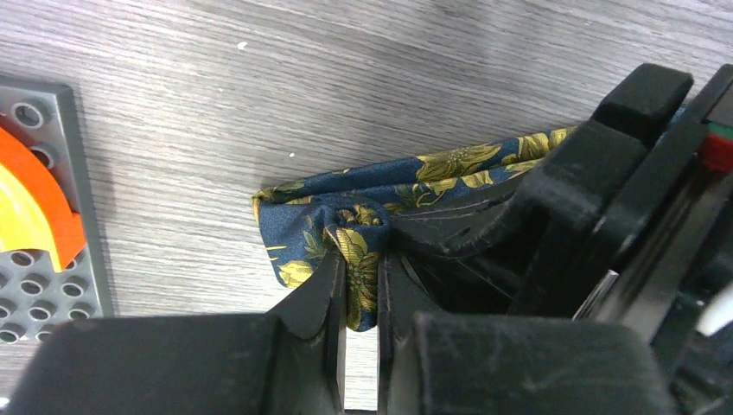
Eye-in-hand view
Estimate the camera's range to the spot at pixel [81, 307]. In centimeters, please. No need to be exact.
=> 17
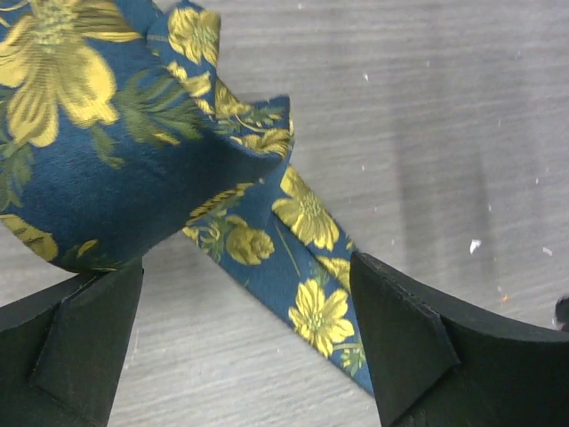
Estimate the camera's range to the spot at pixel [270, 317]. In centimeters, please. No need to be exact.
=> 21
